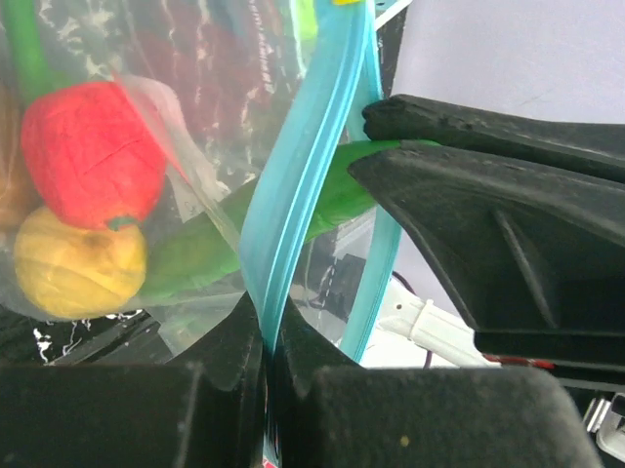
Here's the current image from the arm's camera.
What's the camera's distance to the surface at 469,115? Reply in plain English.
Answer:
Close to 11.0 cm.
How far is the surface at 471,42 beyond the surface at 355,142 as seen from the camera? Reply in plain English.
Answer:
Around 53.7 cm deeper.
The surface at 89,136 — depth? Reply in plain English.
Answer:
I'd estimate 20.9 cm.
